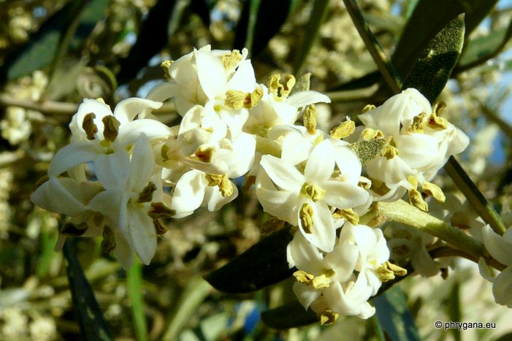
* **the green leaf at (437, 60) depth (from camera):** 7.7 cm
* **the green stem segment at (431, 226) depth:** 7.5 cm
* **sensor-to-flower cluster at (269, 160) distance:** 6.7 cm
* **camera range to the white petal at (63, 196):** 6.5 cm
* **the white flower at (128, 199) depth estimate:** 6.4 cm
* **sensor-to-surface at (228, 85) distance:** 7.0 cm
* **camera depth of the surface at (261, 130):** 7.2 cm
